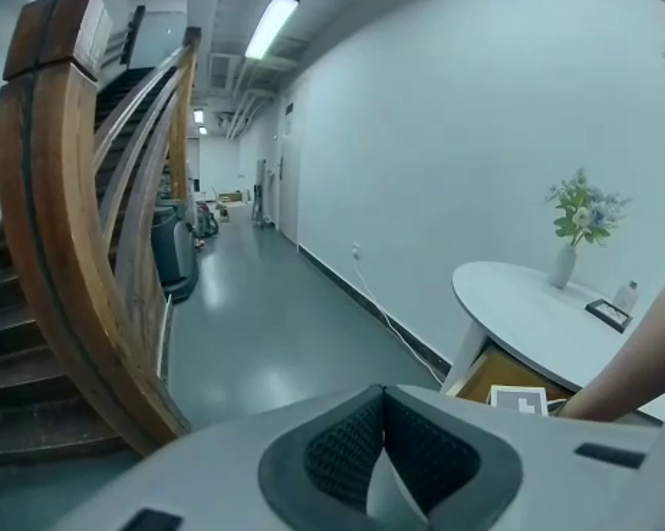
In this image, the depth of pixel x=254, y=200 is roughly 3.46 m.
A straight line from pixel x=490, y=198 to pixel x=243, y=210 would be 4.03 m long.
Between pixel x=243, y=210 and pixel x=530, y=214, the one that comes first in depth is pixel x=530, y=214.
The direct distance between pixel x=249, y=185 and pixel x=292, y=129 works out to 1.89 m.
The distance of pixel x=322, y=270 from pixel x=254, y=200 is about 2.08 m.
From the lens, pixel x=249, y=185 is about 4.04 m away.
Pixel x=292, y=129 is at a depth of 2.49 m.
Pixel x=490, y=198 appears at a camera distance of 0.70 m.
